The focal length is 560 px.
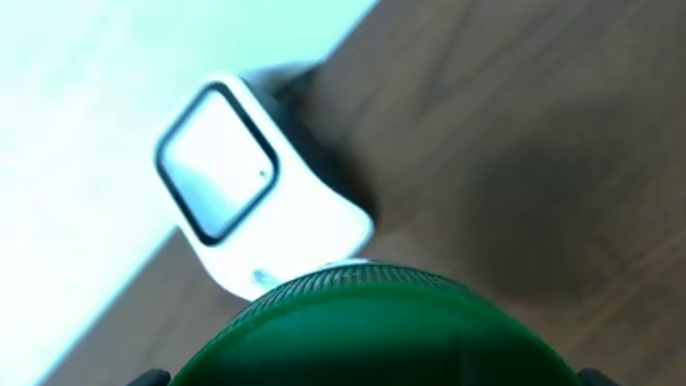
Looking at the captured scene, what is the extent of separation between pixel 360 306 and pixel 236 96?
265 mm

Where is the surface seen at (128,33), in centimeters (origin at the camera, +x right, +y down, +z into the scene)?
(-13.5, -10.0, 35.6)

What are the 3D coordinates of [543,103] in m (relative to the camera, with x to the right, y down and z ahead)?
(0.105, -0.047, 0.286)

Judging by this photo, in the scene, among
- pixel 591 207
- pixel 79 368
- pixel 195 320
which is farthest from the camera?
pixel 79 368

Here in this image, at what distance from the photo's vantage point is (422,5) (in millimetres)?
371

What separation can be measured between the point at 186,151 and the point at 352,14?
16.1 cm

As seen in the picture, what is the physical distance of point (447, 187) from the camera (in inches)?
12.15

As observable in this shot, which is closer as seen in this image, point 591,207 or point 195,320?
point 591,207

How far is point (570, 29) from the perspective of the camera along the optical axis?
0.952ft

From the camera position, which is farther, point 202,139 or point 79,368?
point 79,368

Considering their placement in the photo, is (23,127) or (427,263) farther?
(23,127)

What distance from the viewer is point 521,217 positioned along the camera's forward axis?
0.273 m

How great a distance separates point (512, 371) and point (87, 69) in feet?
1.170

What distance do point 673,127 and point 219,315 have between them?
0.310m

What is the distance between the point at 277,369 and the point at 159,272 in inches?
16.74

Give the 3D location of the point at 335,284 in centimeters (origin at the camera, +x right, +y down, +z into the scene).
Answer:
(-0.1, 1.3, 7.9)

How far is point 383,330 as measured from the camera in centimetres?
7.8

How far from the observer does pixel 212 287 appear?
0.419 meters

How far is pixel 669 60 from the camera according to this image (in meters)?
0.250

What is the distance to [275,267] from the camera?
320 millimetres

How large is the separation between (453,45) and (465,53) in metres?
0.012

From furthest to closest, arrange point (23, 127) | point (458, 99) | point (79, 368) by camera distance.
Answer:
point (79, 368)
point (23, 127)
point (458, 99)

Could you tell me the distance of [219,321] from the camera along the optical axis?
401mm
